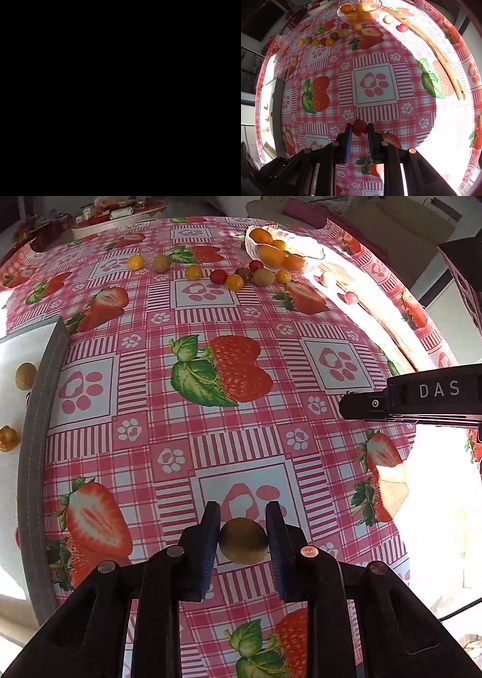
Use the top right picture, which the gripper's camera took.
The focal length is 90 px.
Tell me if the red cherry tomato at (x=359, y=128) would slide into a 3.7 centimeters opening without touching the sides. Yes.
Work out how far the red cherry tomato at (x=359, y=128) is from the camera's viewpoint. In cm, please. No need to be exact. ~11 centimeters.
